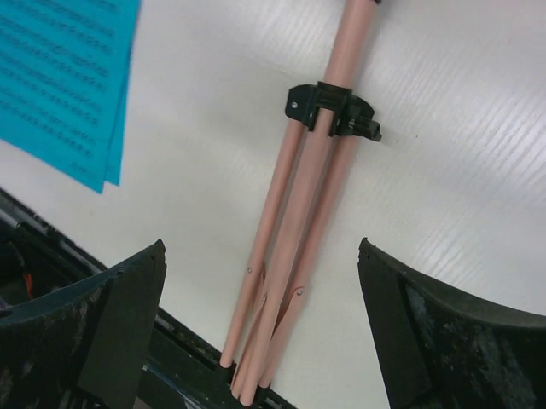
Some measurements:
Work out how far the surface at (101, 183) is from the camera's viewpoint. 36.1 cm.
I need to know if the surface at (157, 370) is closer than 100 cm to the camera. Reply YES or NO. YES.
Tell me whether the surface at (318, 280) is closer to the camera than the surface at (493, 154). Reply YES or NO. NO.
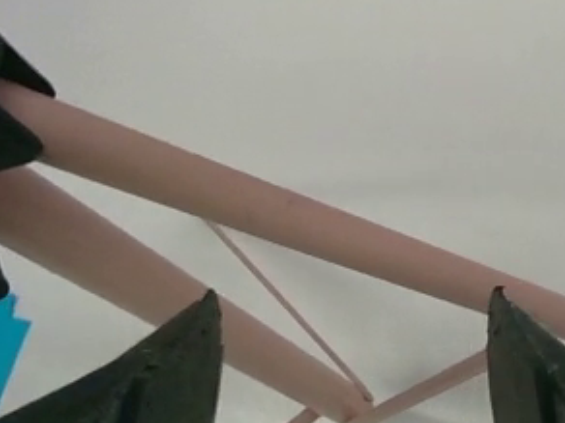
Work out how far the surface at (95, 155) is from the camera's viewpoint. 16.1 cm.
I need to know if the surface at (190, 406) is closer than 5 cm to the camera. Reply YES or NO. NO.
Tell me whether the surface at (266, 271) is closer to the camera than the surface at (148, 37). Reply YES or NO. YES.
